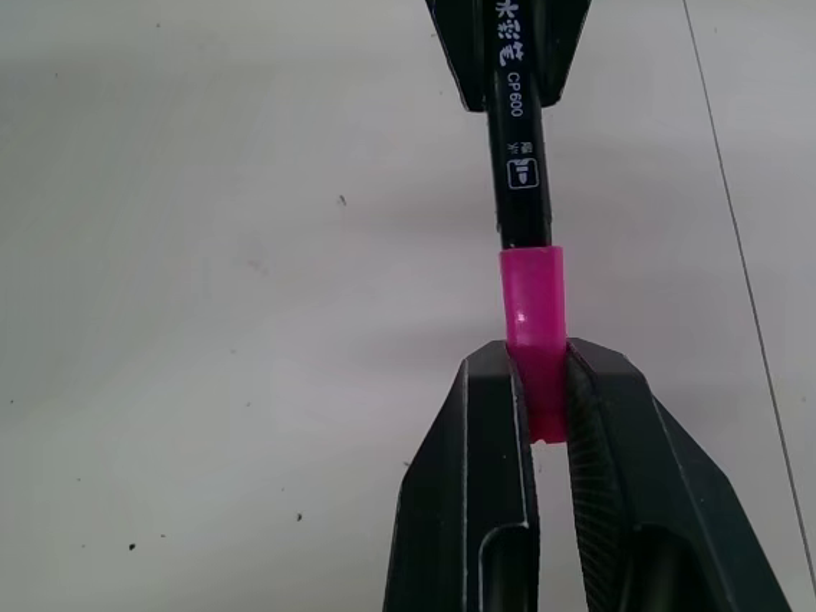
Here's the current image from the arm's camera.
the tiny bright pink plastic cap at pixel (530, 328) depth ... 9.4 cm
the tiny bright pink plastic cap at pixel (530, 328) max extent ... 3.2 cm
